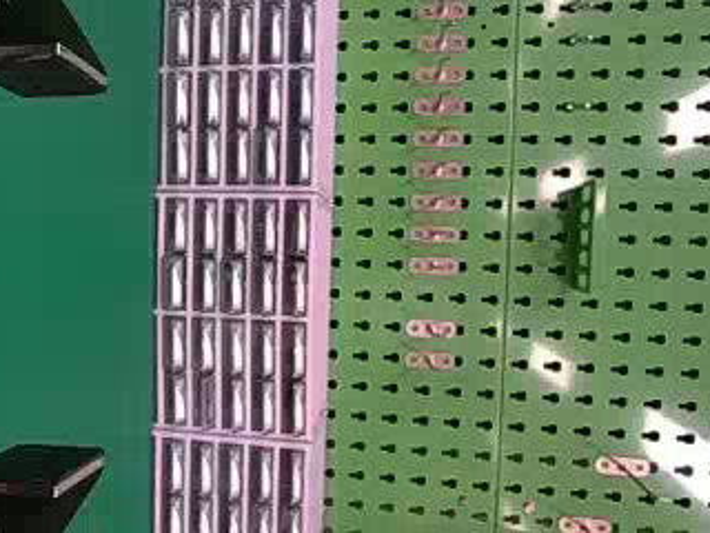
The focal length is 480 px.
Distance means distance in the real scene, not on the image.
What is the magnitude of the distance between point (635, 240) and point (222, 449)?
2.207 feet

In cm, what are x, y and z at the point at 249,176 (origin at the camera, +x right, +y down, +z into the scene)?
(-14.0, -11.9, 63.2)

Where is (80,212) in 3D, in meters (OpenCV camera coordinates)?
(-0.290, -0.058, 0.494)

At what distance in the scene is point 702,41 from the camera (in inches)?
28.19

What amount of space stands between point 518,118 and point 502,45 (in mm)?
122

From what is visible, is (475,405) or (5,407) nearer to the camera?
(5,407)

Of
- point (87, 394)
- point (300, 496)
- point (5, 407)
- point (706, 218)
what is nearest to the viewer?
point (5, 407)

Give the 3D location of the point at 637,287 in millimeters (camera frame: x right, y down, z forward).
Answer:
(425, 32, 732)

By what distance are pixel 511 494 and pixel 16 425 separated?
0.683 m

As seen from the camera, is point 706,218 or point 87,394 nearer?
point 87,394

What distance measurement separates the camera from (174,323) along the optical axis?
64.6 centimetres

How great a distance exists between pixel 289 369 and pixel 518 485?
1.371ft

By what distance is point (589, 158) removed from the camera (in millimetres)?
735

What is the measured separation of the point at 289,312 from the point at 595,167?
506 mm

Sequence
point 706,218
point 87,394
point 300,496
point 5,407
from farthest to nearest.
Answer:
point 706,218
point 300,496
point 87,394
point 5,407

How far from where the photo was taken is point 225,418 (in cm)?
64.4

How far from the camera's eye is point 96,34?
0.509m

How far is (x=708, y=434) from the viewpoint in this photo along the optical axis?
28.59 inches

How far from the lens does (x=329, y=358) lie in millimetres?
782

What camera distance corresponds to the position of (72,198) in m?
0.481

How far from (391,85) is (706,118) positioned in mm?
466

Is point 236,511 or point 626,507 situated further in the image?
point 626,507

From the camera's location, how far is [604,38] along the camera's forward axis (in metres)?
0.738
